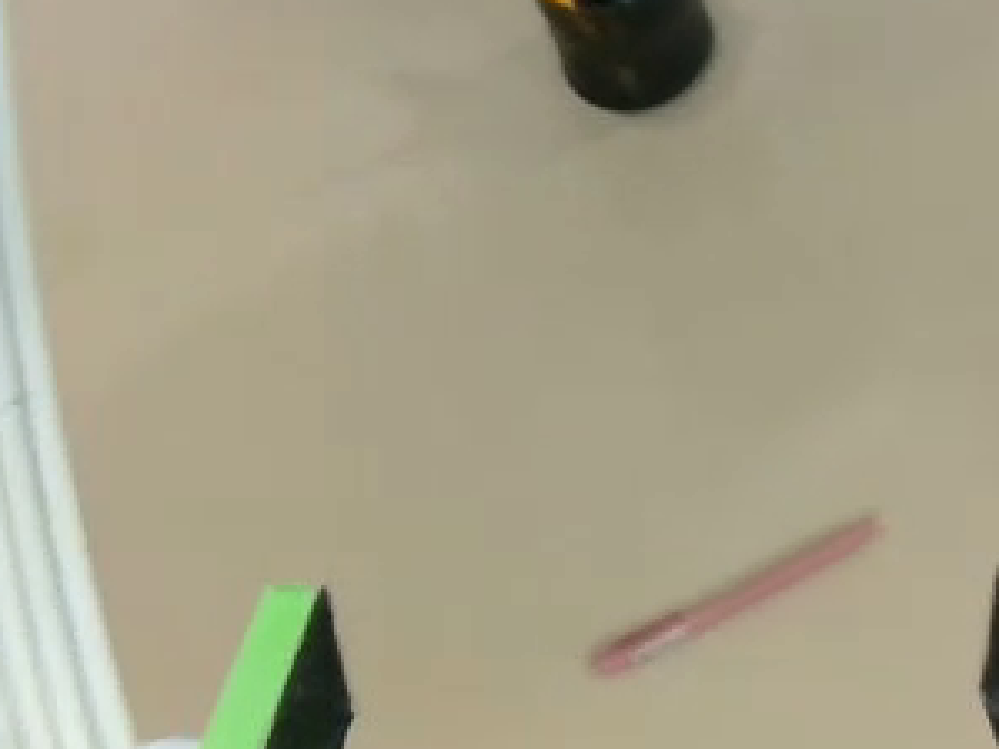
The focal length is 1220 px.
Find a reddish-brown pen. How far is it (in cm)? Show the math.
Location: (686, 623)
Opposite edges: (592, 669), (876, 527)
Size in the image = sqrt((876 - 592)^2 + (669 - 527)^2) = 318 px
Physical size: about 13.9 cm
Depth = focal length * physical size / size in the image = 1220 * 13.9 / 318 = 53.3 cm
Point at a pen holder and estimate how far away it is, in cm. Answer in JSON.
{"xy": [633, 45], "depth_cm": 56.3}
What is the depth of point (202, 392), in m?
0.60
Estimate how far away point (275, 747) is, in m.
0.12
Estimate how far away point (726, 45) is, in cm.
62.2
